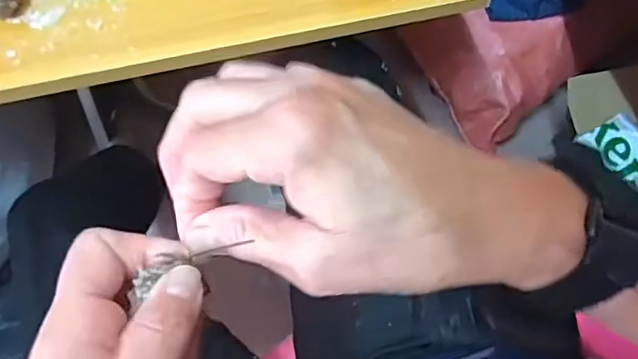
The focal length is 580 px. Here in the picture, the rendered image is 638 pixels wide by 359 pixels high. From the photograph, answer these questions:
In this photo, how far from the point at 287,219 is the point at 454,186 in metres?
0.057

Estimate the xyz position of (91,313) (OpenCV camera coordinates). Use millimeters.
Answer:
(-76, 44, 198)

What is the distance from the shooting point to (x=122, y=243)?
8.80 inches

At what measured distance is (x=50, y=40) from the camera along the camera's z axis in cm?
43.7

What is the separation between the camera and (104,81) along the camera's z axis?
432 mm

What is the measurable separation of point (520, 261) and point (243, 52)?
314 millimetres

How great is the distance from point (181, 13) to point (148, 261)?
27.9 cm

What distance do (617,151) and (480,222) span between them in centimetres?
55.8

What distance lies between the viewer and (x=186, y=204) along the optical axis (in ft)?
0.730

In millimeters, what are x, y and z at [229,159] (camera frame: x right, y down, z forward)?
(-30, -7, 196)

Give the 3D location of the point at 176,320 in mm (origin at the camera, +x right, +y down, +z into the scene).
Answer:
(-48, 48, 202)

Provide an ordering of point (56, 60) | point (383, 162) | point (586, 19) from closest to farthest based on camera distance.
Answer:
point (383, 162) < point (56, 60) < point (586, 19)

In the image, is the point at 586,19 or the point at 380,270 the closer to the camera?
the point at 380,270

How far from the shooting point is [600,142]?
67.4 centimetres

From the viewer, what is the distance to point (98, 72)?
1.402ft

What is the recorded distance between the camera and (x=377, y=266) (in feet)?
0.602

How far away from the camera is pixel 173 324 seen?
0.201m

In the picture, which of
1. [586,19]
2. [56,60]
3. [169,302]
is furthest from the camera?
[586,19]

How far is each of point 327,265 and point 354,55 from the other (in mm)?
380

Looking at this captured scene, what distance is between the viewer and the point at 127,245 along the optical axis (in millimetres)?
224

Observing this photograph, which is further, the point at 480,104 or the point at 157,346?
the point at 480,104

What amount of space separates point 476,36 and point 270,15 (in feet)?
1.578

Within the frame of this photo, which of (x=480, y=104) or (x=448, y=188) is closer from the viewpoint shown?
(x=448, y=188)
